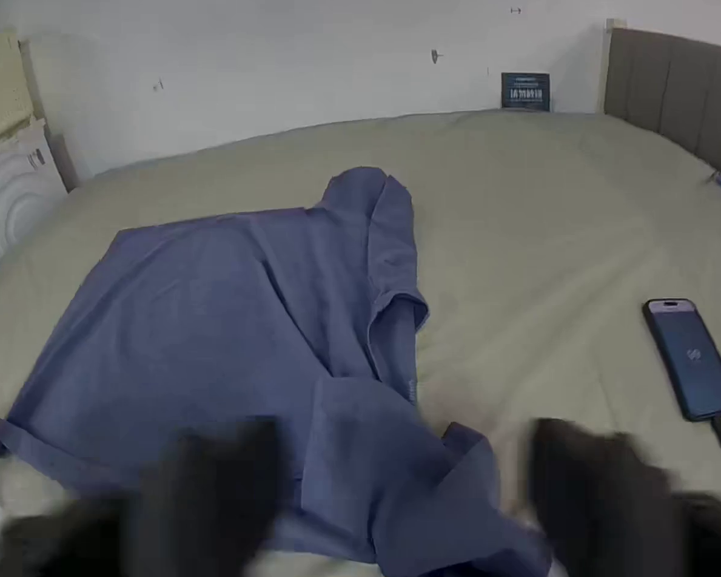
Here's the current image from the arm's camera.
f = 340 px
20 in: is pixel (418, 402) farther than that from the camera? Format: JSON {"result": false}
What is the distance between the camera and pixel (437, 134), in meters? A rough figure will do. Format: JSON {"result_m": 0.76}
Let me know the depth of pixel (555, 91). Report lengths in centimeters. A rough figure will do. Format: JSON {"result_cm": 91}
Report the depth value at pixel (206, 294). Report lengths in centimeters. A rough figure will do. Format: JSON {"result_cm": 40}
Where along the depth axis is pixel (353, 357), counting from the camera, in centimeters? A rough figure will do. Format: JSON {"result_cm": 30}
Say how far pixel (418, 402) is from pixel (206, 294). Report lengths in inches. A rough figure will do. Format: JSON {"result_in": 11}
